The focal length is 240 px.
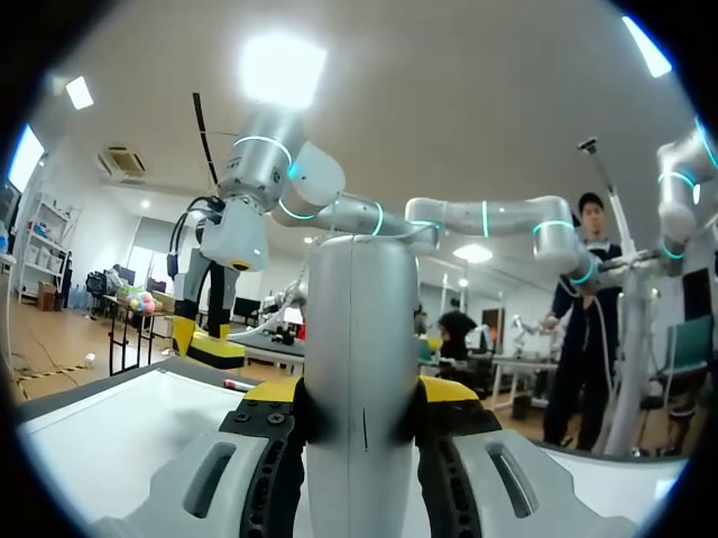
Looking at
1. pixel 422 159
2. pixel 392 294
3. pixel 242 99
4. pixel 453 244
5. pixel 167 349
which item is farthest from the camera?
pixel 453 244

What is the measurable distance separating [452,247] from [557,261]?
3.87m

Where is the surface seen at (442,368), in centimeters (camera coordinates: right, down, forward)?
(66.2, 77.1, 184.6)

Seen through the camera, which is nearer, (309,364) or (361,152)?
(309,364)

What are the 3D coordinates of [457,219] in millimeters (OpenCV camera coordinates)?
(245, -156, 584)

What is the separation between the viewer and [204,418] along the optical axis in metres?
0.22

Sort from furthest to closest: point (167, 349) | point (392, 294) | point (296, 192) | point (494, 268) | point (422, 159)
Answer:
point (494, 268), point (167, 349), point (422, 159), point (296, 192), point (392, 294)

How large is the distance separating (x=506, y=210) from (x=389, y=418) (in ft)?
2.03

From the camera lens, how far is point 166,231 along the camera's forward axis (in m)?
3.82

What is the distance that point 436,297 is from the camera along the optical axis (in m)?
4.86

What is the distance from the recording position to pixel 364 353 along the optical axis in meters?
0.08

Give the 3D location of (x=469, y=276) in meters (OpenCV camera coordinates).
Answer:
(2.297, -0.032, 4.869)

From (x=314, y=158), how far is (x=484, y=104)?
6.189ft

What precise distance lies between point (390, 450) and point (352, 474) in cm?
1.9

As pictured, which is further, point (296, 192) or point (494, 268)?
point (494, 268)

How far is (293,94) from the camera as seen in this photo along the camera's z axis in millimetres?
1426

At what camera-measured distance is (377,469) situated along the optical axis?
0.230ft

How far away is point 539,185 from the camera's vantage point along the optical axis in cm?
207.0

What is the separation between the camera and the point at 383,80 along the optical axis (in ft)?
4.41

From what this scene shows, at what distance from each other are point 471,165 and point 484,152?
0.761 feet

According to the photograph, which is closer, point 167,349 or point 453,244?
point 167,349

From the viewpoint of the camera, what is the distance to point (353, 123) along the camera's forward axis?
185.6 cm

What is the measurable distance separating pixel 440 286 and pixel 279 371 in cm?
358.3
